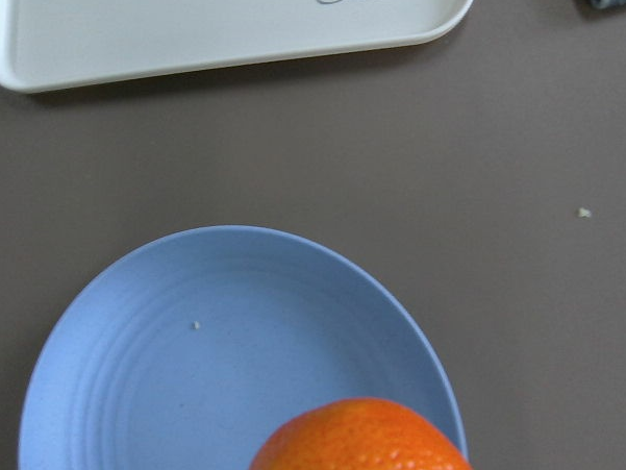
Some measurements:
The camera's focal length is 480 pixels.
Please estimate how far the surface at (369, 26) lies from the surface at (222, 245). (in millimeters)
150
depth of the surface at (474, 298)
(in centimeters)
24.9
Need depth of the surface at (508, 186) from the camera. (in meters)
0.253
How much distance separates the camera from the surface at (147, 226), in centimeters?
28.8
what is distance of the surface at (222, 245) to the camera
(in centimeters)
25.1
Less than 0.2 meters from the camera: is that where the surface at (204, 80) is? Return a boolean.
False
